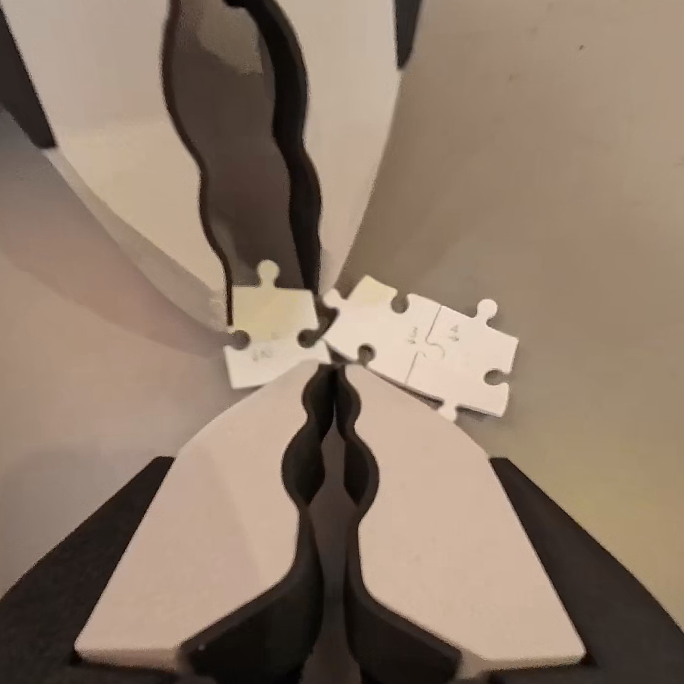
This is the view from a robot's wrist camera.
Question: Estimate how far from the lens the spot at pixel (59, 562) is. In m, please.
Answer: That's 0.070 m.

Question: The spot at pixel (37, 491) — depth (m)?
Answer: Around 0.146 m.

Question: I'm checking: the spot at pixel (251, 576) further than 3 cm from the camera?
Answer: Yes

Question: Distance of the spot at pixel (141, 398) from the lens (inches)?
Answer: About 6.1 in from the camera.

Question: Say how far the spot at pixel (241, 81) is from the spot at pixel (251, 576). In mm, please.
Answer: About 176 mm, straight-line.

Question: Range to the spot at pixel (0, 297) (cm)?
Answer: Somewhere near 16.7 cm.

